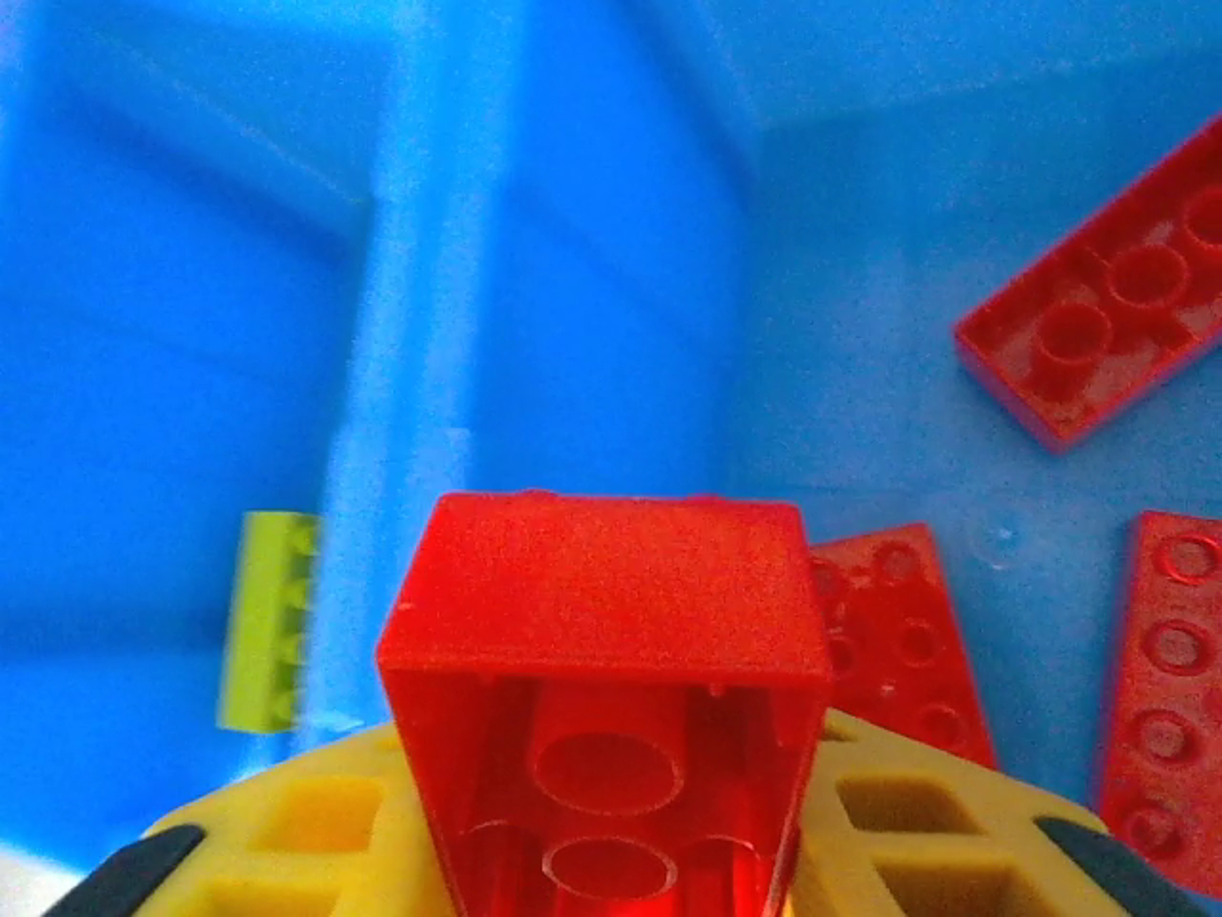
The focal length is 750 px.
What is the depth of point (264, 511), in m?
0.246
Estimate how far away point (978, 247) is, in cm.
17.6
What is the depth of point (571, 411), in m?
0.122
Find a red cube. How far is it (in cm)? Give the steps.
Position in the image: (604, 669)
Endpoints: (390, 704), (827, 704)
Span in pixels = 827 − 390 = 437 px
True span ≈ 3.0 cm
Distance = focal length × true span ÷ span in pixels = 750 × 3.0 ÷ 437 = 5.1 cm
